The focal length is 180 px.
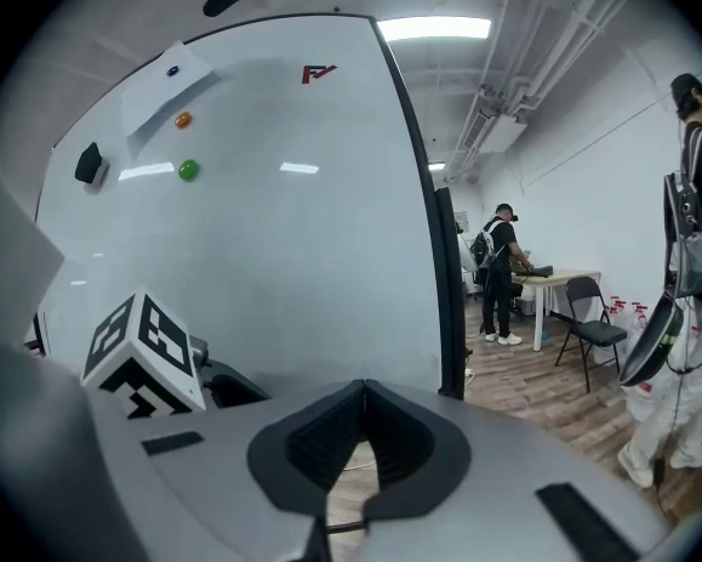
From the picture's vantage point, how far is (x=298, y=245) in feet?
0.738

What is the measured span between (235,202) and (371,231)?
0.183 meters

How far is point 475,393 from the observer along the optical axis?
3.562 ft

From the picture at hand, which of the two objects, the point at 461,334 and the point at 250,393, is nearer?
the point at 250,393

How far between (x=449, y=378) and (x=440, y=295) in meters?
0.141

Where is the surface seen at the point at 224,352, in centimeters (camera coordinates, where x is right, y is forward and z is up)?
(-17.0, 21.2, -9.3)

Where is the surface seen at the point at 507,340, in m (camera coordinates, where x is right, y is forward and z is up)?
(1.828, 1.668, -0.687)

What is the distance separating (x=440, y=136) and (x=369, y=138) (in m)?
4.026

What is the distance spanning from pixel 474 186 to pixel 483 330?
12.393 ft

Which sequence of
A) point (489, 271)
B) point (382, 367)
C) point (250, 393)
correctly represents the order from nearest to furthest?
point (250, 393)
point (382, 367)
point (489, 271)

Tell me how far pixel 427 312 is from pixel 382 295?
0.074m

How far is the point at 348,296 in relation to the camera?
234mm

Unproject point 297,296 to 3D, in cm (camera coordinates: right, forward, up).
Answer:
(-6.7, 22.5, -1.9)

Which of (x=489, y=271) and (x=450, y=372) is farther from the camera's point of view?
(x=489, y=271)

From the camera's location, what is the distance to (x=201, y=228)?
20.6cm

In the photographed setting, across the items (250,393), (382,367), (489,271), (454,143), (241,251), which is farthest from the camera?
(454,143)

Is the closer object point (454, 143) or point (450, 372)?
point (450, 372)

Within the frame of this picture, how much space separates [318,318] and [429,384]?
205mm

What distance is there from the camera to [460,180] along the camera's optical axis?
3.816 metres

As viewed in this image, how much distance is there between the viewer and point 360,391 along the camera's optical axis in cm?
9.2

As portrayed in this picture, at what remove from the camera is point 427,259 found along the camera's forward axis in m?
0.248

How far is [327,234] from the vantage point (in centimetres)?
22.9

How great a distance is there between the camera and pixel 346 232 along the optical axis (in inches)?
9.15
